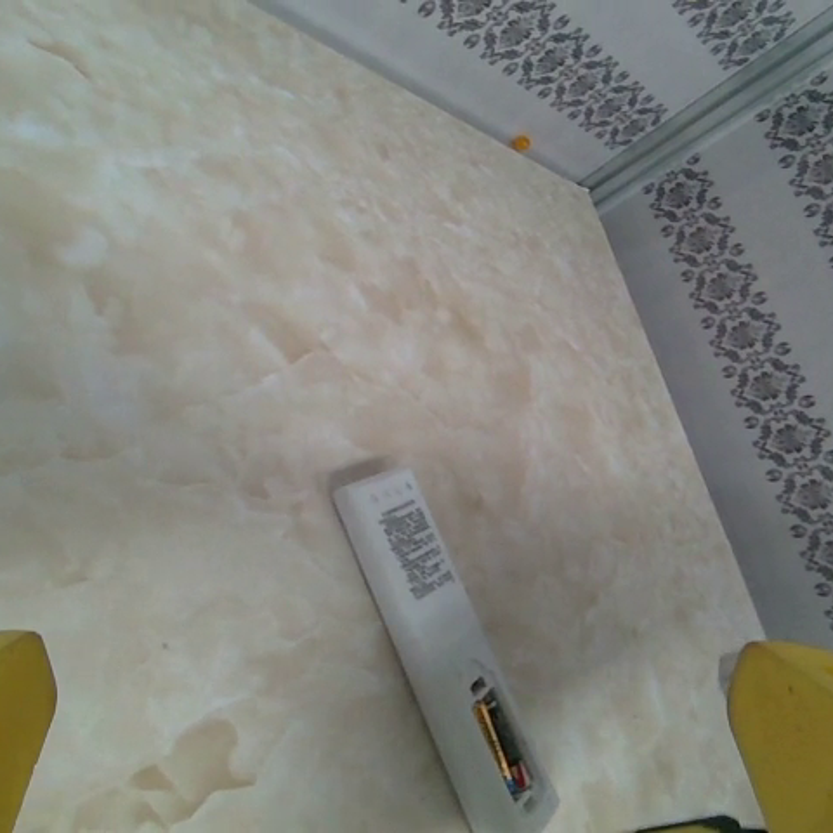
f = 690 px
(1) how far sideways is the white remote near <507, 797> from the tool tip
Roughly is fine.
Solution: Right by 5 centimetres
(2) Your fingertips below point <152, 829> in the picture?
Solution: No
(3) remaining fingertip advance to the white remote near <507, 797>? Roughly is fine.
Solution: Approximately 13 centimetres
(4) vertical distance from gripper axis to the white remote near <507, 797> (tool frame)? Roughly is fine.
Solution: Down by 21 centimetres
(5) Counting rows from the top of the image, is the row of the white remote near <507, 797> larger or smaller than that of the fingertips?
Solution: Larger
